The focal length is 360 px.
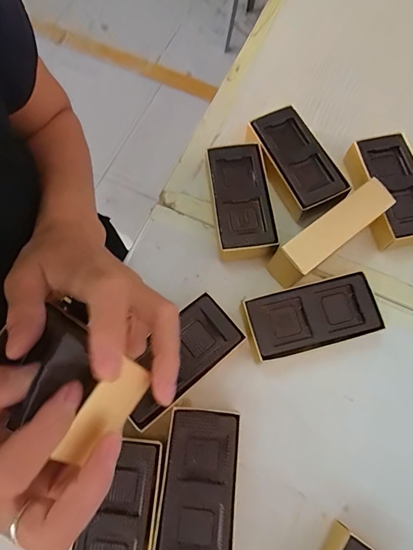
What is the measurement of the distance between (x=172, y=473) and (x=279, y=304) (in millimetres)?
159

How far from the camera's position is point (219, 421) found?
28.0cm

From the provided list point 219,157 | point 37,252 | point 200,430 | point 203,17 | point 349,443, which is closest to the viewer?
point 37,252

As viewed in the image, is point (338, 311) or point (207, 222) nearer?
point (338, 311)

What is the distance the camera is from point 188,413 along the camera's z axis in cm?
28.0

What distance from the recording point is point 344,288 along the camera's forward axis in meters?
0.32

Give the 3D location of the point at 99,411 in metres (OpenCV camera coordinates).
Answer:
(-0.053, 0.067, 0.175)

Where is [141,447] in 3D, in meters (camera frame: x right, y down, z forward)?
(-0.049, 0.132, 0.272)

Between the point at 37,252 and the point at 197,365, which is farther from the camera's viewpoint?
the point at 197,365

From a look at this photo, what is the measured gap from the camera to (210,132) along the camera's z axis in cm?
40.4

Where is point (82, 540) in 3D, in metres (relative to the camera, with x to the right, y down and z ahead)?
(-0.089, 0.192, 0.256)

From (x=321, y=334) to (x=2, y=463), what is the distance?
0.24 meters

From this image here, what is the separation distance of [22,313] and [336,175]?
30.5 centimetres

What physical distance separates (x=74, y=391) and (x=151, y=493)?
0.15 metres

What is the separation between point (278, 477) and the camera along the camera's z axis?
29.9cm

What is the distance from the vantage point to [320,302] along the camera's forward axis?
31.6 cm

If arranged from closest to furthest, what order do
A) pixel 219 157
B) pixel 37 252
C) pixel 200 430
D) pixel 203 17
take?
pixel 37 252
pixel 200 430
pixel 219 157
pixel 203 17

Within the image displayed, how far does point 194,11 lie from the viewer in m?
1.65

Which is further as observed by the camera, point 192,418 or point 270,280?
point 270,280

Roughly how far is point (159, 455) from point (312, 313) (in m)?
0.17

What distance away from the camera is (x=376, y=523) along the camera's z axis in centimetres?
28.8

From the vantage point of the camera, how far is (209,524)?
0.26m

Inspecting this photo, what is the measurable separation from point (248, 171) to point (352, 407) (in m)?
0.24
